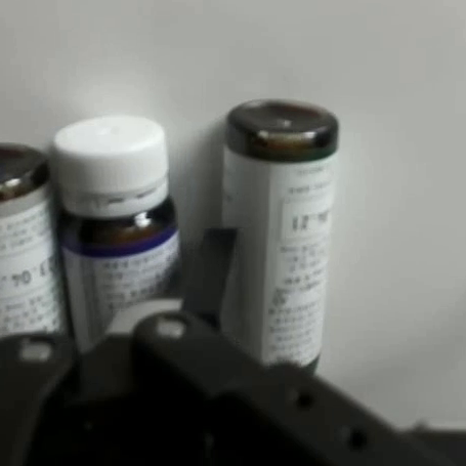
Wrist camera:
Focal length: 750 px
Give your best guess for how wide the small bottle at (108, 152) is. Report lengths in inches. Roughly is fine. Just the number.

1

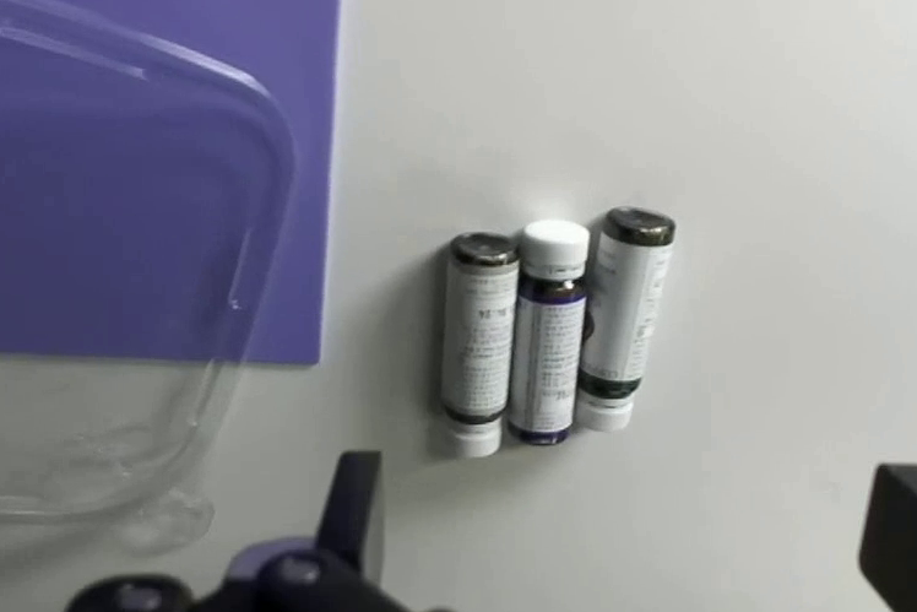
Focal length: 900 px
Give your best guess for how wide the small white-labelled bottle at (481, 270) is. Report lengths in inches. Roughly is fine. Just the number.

1

